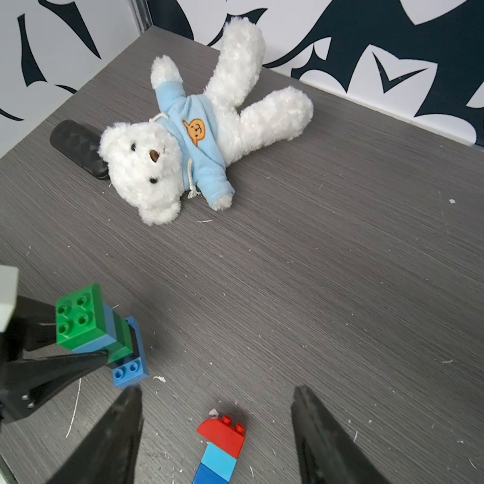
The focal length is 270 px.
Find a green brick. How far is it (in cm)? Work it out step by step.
Pixel: (81, 326)
Endpoints: (56, 320), (104, 314)
Size in pixels = √((104 - 56)² + (320 - 314)²) = 48 px
Actual size ≈ 3.9 cm
Distance = focal length × actual size / size in pixels = 270 × 3.9 / 48 = 21.9 cm
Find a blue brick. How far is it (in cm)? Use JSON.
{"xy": [215, 459], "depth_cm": 27.1}
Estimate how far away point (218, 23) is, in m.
0.582
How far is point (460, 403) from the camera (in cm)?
29.1
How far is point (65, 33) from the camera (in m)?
0.569
